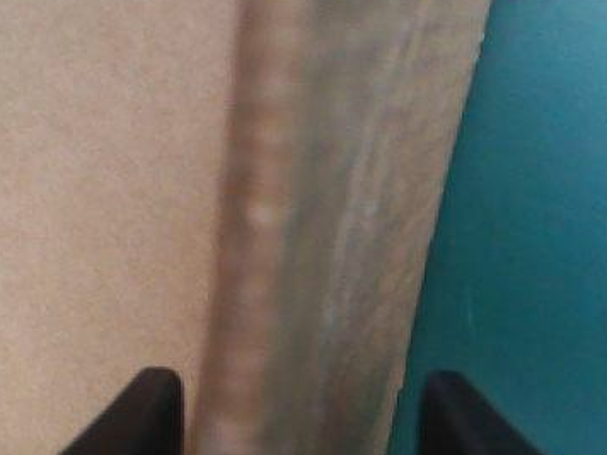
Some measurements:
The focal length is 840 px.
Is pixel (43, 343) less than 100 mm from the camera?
no
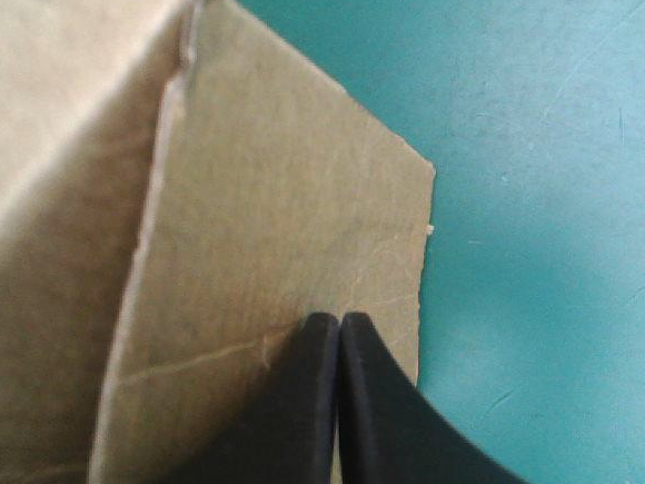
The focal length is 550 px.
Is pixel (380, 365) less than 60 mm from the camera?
no
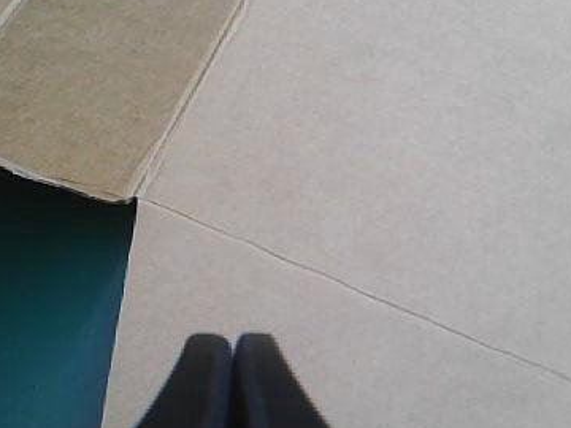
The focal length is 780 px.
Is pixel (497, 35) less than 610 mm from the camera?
yes
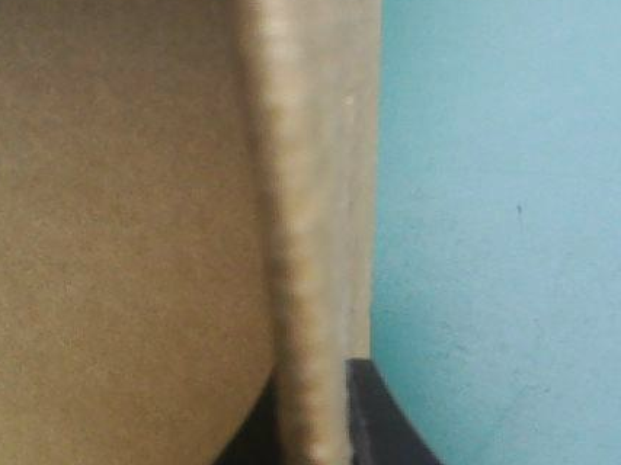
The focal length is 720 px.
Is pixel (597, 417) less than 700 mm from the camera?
yes
